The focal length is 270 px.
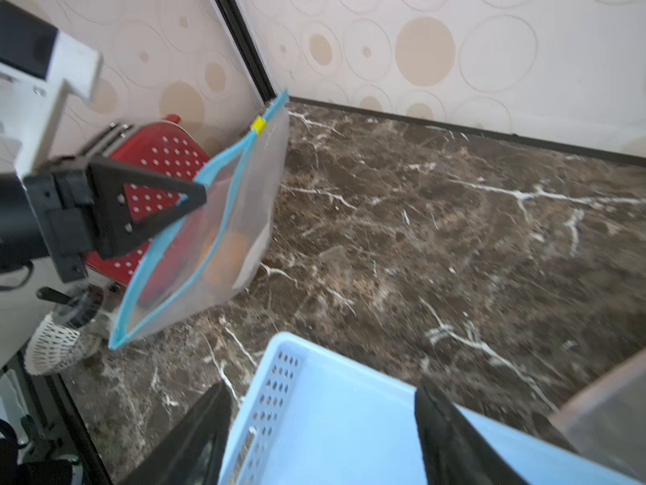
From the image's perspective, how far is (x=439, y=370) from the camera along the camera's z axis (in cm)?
31.9

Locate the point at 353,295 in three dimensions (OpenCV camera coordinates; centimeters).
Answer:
(4.3, 7.1, 39.2)

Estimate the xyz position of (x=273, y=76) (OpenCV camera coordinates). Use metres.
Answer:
(-0.130, -0.410, 0.712)

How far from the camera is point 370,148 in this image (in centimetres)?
52.6

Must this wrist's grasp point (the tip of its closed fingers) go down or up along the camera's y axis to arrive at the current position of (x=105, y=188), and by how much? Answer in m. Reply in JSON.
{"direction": "up", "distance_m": 0.085}

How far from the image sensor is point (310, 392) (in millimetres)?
343

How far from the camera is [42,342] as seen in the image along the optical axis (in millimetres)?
456

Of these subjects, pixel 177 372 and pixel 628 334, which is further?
pixel 177 372

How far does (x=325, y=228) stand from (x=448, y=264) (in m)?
0.20

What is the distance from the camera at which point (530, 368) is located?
0.30 meters

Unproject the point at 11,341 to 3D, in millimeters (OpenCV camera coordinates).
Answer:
(-596, 177, 512)

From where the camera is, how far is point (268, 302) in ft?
1.39

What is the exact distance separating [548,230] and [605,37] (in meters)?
0.23

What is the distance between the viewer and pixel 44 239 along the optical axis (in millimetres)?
159

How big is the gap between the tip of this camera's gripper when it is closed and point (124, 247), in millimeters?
194

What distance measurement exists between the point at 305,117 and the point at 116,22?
37.7 centimetres

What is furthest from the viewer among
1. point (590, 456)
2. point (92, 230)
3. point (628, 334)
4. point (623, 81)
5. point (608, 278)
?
point (623, 81)

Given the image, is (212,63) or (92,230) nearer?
(92,230)

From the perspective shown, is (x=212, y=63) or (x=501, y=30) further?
(x=212, y=63)

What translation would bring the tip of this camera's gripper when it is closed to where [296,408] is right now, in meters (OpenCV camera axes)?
(-0.033, 0.143, 0.243)

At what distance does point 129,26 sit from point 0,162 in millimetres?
305

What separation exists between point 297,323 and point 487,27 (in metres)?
0.48

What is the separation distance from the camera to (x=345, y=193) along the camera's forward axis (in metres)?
0.49

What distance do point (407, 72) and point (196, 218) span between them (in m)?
0.47

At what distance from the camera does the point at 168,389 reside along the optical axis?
1.316 ft

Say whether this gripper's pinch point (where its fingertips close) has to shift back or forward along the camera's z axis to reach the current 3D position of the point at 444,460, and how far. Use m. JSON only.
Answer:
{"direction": "back", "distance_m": 0.021}

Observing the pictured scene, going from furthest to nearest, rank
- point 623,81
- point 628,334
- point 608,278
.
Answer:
1. point 623,81
2. point 608,278
3. point 628,334
